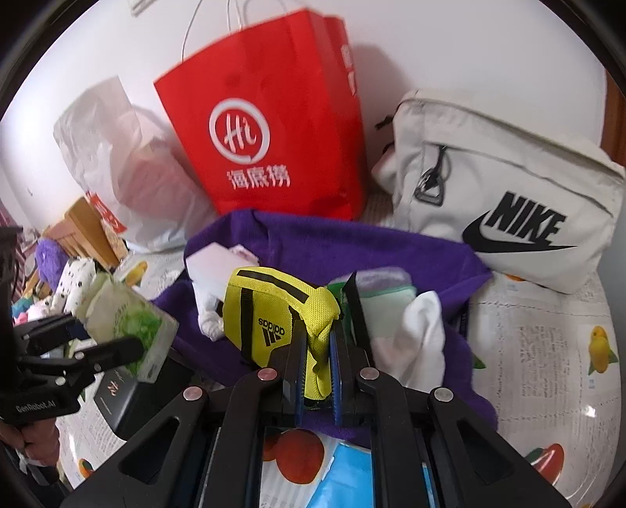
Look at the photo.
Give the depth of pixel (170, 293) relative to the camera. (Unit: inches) Roughly 10.3 in.
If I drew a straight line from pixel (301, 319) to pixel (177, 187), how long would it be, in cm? About 33.6 cm, straight-line.
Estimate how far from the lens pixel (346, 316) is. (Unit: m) 0.214 m, roughly.
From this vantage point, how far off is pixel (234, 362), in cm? Estimated at 22.0 cm.
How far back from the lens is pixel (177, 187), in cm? Its depth is about 32.4 cm.
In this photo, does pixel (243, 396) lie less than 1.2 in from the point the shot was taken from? No
